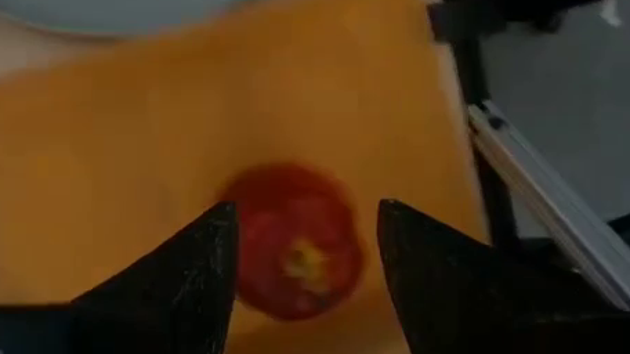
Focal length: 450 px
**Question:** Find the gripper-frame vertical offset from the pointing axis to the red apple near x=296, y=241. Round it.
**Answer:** Down: 6 cm.

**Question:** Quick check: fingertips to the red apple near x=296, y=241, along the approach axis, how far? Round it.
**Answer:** 8 cm.

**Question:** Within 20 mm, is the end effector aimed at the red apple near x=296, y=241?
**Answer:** No.

